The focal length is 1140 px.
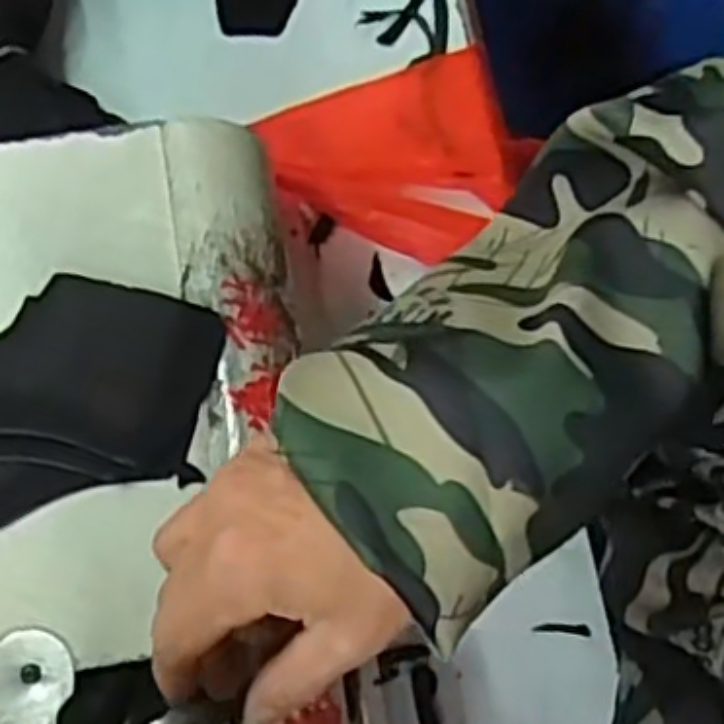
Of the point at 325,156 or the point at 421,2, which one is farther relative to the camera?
the point at 421,2

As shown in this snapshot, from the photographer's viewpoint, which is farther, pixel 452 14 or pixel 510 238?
pixel 452 14

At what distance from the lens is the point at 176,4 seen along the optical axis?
0.648 m

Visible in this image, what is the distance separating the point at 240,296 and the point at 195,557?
5.52 inches

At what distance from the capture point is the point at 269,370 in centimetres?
46.6

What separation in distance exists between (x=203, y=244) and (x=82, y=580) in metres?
0.145

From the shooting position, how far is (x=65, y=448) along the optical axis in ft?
1.447

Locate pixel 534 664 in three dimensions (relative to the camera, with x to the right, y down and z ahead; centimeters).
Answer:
(8.5, 15.0, 57.0)

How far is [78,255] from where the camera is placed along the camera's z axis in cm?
46.7

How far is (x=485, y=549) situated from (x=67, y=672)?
0.177 m

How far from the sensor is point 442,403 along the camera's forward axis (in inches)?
14.11

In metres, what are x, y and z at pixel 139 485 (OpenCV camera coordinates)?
(-0.087, 0.048, 0.442)

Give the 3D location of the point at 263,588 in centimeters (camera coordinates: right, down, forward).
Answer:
(-3.1, 7.2, 35.7)

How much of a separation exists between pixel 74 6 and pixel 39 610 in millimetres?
380

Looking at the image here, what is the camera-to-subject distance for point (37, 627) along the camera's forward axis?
1.408 ft

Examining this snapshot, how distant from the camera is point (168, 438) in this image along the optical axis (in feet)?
1.467

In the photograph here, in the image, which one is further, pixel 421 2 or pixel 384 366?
pixel 421 2

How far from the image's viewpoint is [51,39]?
678 mm

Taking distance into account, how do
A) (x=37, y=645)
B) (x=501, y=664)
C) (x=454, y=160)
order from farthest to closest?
(x=454, y=160) > (x=501, y=664) > (x=37, y=645)

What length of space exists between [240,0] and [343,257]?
0.161 m

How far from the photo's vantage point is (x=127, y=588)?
0.433 m

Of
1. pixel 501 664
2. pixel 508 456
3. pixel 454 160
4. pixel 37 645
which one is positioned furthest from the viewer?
pixel 454 160

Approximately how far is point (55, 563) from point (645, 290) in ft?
0.787
